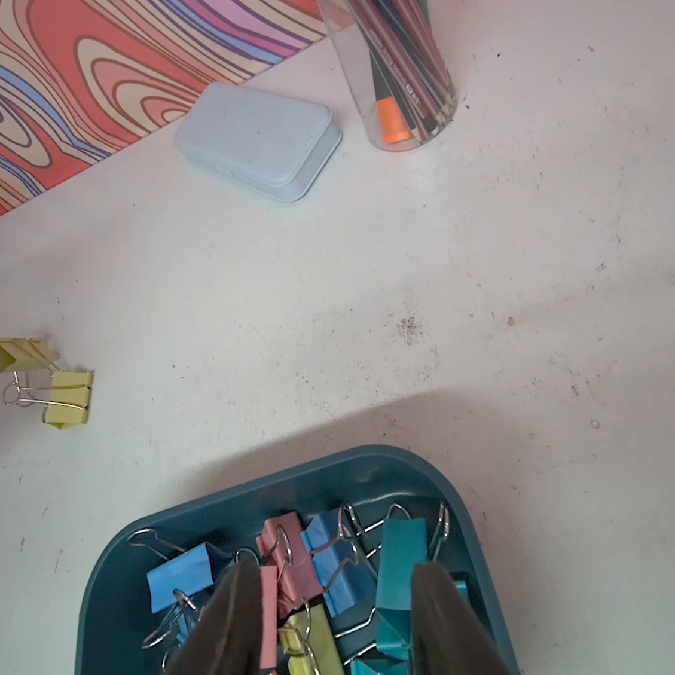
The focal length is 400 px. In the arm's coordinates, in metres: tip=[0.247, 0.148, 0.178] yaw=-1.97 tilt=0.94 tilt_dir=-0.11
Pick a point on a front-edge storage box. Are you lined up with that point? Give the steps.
Front-edge storage box: pixel (347, 474)
Going straight down, the gripper lands at: (453, 564)
Gap right in the picture ≈ -0.050 m
Gap up in the picture ≈ 0.045 m
Picture right, in the arm's axes = (cos(yaw), sin(yaw)) = (cos(-1.97), sin(-1.97)) = (-0.389, -0.921)
Picture up, in the arm's axes = (-sin(yaw), cos(yaw)) = (0.921, -0.389)
Move = gap right × picture right + gap up × picture up = -0.050 × (-0.389, -0.921) + 0.045 × (0.921, -0.389) = (0.061, 0.029) m
Target = tip + move = (0.247, 0.148) + (0.061, 0.029) = (0.308, 0.177) m
Distance to move = √(0.061² + 0.029²) = 0.068 m
Lined up (within 0.02 m)? 0.068 ≥ 0.02, so no
